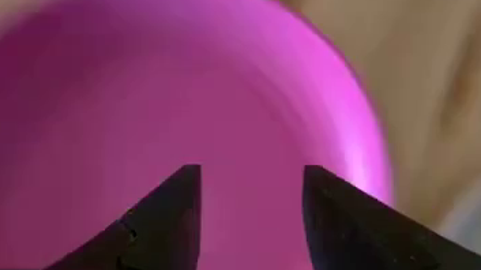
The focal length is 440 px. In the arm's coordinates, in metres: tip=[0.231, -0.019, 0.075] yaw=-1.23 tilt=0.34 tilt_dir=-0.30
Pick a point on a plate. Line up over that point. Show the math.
Plate: pixel (131, 132)
Spot straight below the gripper: (198, 137)
Error right in the picture: about -0.030 m
Error up in the picture: about 0.003 m
Picture right, in the arm's axes = (cos(yaw), sin(yaw)) = (cos(-1.23), sin(-1.23)) = (0.334, -0.942)
Picture up, in the arm's axes = (-sin(yaw), cos(yaw)) = (0.942, 0.334)
Move = error right * picture right + error up * picture up = -0.030 * (0.334, -0.942) + 0.003 * (0.942, 0.334) = (-0.007, 0.029) m
Goal = tip + move = (0.231, -0.019) + (-0.007, 0.029) = (0.224, 0.010) m
Distance to move = sqrt((-0.007)^2 + 0.029^2) = 0.030 m
Lined up before the move (within 0.02 m)? 0.030 >= 0.02, so no
